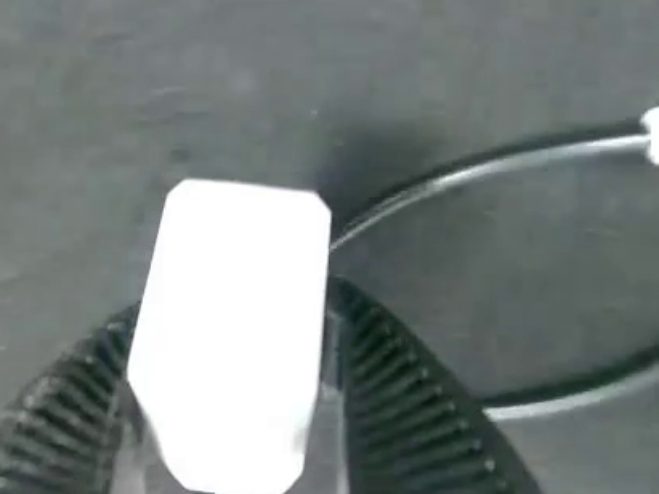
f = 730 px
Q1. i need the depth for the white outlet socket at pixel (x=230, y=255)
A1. 11.3 cm

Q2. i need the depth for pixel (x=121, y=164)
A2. 13.0 cm

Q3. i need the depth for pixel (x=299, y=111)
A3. 12.3 cm

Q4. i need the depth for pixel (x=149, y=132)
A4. 12.6 cm

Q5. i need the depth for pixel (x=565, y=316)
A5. 14.6 cm

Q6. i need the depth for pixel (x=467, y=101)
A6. 12.2 cm

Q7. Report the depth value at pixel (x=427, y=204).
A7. 13.3 cm

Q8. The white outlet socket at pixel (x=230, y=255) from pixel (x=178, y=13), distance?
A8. 4.0 cm

